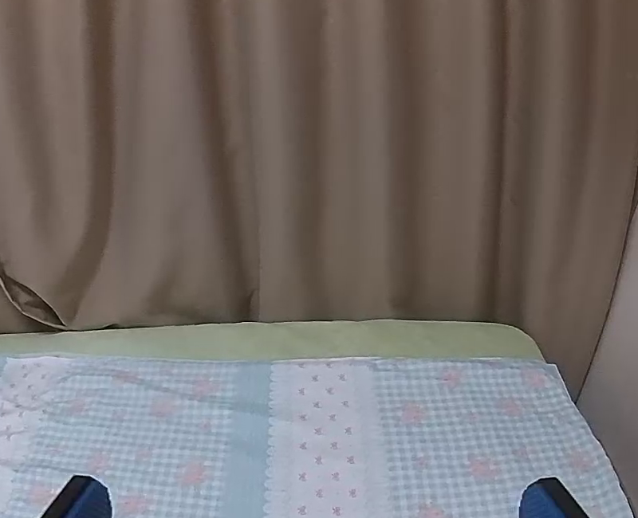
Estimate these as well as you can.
Quick one: depth of the surface at (x=120, y=504)? Around 54.2 centimetres
distance camera the surface at (x=75, y=118) Around 73.1 centimetres
If I drew a straight line from the surface at (x=75, y=118) to the surface at (x=375, y=380), how long would it be? Around 65.8 centimetres
distance from camera to the surface at (x=511, y=178)? Around 82.2 centimetres
How much distance separates the camera from the surface at (x=470, y=84)? Around 74.0 centimetres
